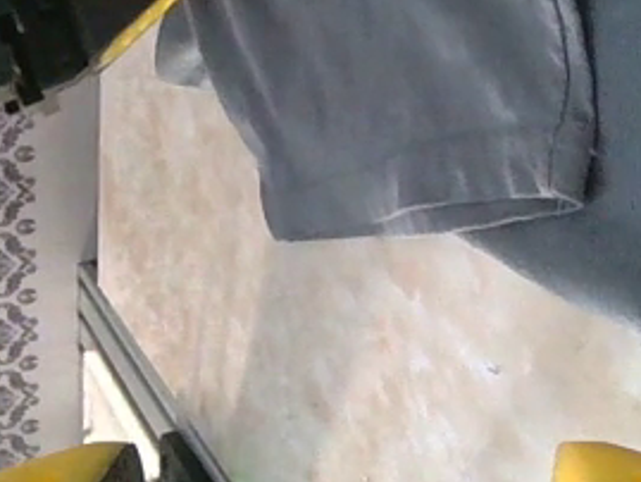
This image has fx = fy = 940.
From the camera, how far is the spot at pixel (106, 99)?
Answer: Somewhere near 65.4cm.
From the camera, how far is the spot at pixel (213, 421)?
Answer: Somewhere near 54.1cm.
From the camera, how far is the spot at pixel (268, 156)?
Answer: Somewhere near 40.6cm.
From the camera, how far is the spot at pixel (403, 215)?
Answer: Somewhere near 31.9cm.
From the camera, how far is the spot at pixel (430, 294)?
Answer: Somewhere near 33.2cm.
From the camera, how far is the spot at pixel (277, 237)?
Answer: Somewhere near 42.7cm.
